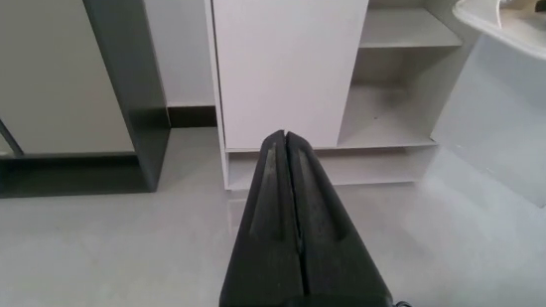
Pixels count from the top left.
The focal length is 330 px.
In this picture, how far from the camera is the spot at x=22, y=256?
around 63.6 cm

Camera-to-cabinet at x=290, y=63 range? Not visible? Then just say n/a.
around 55.4 cm

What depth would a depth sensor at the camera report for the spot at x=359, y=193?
around 80.1 cm

